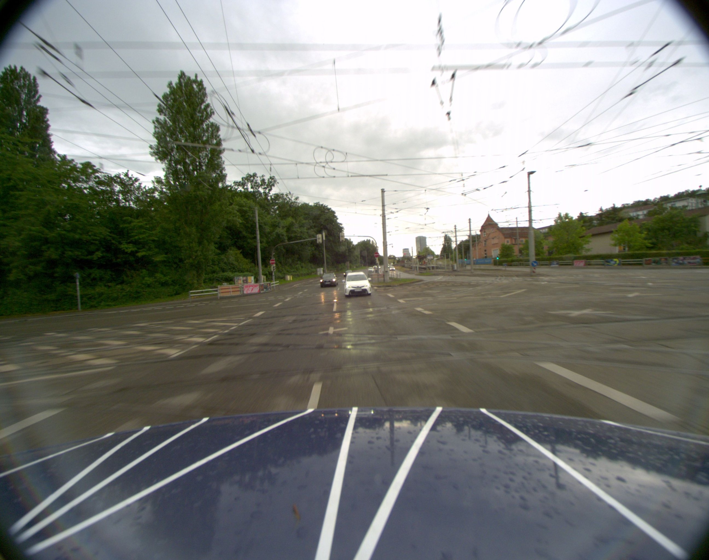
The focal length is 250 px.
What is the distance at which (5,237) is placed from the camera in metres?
17.0

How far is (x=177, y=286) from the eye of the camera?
24128 mm

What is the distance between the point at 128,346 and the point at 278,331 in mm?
4016

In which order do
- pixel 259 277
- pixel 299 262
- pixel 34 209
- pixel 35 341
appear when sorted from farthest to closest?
pixel 299 262 → pixel 259 277 → pixel 34 209 → pixel 35 341

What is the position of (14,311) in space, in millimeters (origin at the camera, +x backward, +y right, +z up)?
(-18433, -25240, -2145)

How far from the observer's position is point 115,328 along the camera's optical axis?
10.1m

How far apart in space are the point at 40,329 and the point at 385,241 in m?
24.1

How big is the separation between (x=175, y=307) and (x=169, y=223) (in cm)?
1719

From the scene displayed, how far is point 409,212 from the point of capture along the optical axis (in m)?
24.6

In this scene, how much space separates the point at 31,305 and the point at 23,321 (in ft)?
20.3

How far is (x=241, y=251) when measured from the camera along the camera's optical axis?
42.6 m

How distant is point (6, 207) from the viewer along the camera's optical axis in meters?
19.5

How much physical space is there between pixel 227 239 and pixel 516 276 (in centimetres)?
3993

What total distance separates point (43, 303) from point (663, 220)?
80146 mm

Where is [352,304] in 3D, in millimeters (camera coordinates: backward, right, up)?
(-13150, -172, -1159)

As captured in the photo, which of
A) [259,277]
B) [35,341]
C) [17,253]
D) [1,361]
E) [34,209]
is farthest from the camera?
[259,277]

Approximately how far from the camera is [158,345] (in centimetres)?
686

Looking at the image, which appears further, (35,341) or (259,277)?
(259,277)

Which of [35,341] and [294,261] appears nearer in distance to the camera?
[35,341]

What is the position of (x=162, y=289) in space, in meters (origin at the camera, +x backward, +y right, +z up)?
(-23.31, -18.09, -0.68)

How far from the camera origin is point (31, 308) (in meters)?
18.8

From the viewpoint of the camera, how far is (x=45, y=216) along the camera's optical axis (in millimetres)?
17971

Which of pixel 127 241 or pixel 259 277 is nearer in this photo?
pixel 127 241
